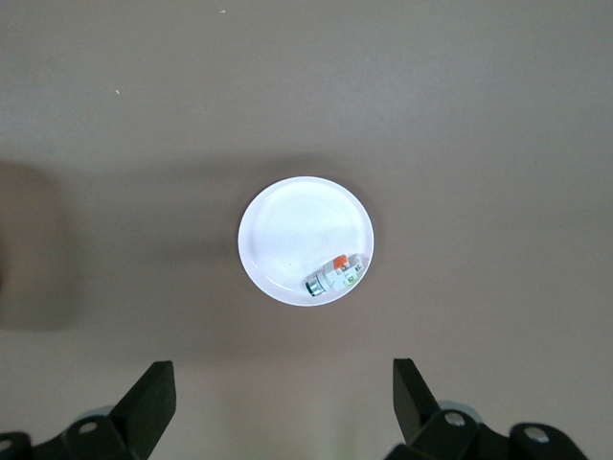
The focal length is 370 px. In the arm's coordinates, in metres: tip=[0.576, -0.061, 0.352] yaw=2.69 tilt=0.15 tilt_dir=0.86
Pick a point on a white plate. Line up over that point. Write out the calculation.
White plate: pixel (305, 220)
Spot straight below the gripper: (307, 208)
Gap right in the image ≈ -0.003 m
Gap up in the image ≈ -0.018 m
Image right, in the arm's axes = (cos(yaw), sin(yaw)) = (cos(2.69), sin(2.69)) = (-0.900, 0.436)
Image up, in the arm's axes = (-sin(yaw), cos(yaw)) = (-0.436, -0.900)
Move = gap right × image right + gap up × image up = -0.003 × (-0.900, 0.436) + (-0.018) × (-0.436, -0.900) = (0.011, 0.015) m
Target = tip + move = (0.576, -0.061) + (0.011, 0.015) = (0.587, -0.046) m
Distance to move = √(0.011² + 0.015²) = 0.019 m
Lined up to begin with (within 0.02 m)? 0.019 < 0.02, so yes
